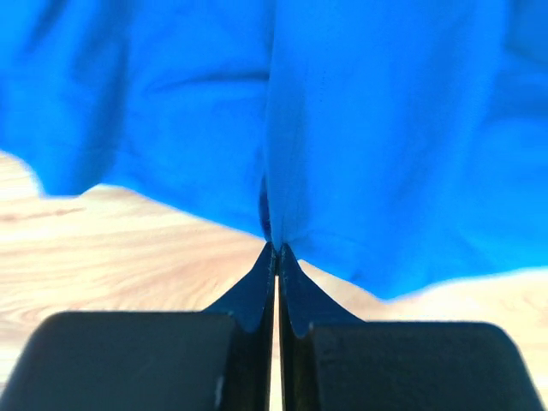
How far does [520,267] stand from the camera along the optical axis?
0.158 meters

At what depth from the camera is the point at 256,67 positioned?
137 millimetres

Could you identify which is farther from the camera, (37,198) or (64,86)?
(37,198)

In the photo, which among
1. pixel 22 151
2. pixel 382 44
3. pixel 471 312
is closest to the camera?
pixel 382 44

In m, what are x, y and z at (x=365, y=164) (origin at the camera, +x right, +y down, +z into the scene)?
(0.038, -0.019, 0.148)

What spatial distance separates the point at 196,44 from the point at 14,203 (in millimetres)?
153

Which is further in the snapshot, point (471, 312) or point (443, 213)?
point (471, 312)

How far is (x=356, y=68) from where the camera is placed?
0.131m

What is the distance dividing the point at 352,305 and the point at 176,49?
164 mm

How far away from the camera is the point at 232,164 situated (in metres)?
0.157

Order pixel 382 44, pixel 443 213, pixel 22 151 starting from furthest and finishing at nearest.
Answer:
pixel 22 151, pixel 443 213, pixel 382 44

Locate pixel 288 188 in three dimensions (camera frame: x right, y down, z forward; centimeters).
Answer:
(0.4, -0.9, 15.4)

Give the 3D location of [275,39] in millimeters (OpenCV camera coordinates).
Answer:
(-2, -64, 127)

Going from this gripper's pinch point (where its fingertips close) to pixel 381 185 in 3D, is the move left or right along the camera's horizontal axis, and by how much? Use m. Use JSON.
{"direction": "right", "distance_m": 0.047}

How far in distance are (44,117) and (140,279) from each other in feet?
0.360

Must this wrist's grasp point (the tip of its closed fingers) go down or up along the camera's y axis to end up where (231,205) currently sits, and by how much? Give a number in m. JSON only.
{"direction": "up", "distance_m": 0.021}

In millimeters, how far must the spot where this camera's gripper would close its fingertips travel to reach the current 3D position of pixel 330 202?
35

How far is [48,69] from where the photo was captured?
14.5 cm

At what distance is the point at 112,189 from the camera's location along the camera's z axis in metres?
0.183

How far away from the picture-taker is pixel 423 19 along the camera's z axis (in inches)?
4.73

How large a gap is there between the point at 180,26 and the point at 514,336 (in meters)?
0.242

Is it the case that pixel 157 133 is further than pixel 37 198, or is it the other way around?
pixel 37 198

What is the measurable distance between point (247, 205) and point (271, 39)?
75 millimetres

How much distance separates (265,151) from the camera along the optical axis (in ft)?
0.487

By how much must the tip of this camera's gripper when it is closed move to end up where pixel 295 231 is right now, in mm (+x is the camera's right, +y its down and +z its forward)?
(9, -9, 14)

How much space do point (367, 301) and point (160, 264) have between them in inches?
5.03

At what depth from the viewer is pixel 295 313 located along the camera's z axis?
7.5 centimetres
